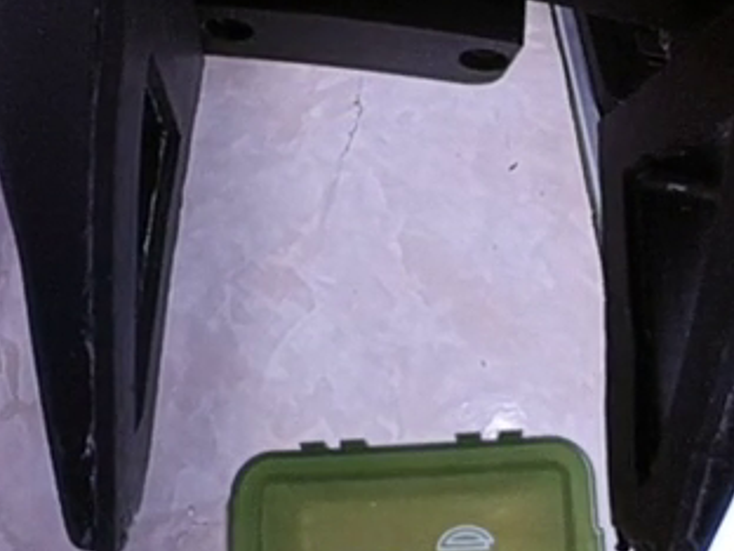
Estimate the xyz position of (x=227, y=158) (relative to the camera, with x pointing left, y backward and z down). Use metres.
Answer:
(0.055, -0.325, -0.046)

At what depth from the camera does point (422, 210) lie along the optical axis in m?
0.322

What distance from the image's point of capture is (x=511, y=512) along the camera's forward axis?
0.082 m

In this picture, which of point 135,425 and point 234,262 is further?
point 234,262

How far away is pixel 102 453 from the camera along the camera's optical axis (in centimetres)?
8.4

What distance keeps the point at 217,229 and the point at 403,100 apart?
104 millimetres

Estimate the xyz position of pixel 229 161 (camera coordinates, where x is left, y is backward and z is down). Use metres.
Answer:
(0.054, -0.324, -0.045)

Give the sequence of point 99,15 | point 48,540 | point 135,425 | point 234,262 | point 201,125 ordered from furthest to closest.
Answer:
point 201,125 → point 234,262 → point 48,540 → point 135,425 → point 99,15

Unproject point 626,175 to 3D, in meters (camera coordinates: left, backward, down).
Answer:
(-0.037, -0.114, -0.015)

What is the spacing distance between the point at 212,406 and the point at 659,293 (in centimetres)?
18.7

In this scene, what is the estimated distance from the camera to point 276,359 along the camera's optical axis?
279mm

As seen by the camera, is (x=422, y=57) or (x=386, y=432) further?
(x=386, y=432)

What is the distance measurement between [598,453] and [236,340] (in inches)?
5.13

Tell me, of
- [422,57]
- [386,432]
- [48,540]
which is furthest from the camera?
[386,432]

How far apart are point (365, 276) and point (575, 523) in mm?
223

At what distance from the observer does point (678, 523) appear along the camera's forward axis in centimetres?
8.6

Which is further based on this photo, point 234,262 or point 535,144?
point 535,144

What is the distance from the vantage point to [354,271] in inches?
11.90

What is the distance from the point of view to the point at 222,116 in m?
0.337

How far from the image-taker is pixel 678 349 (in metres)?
0.101

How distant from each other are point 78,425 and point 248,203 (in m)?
0.235

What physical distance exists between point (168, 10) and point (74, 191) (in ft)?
0.089

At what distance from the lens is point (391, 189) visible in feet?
1.071
